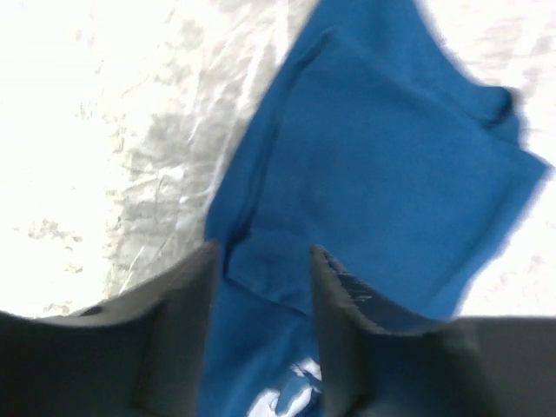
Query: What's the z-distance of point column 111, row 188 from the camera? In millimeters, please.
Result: 168 millimeters or so.
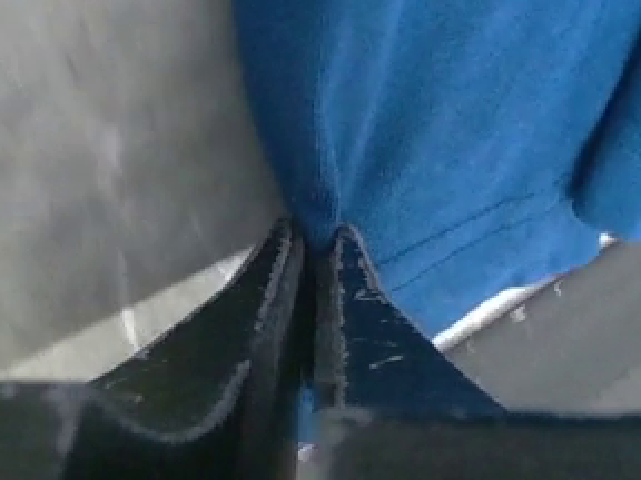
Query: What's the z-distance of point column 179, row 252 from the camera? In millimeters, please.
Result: 147 millimeters or so.
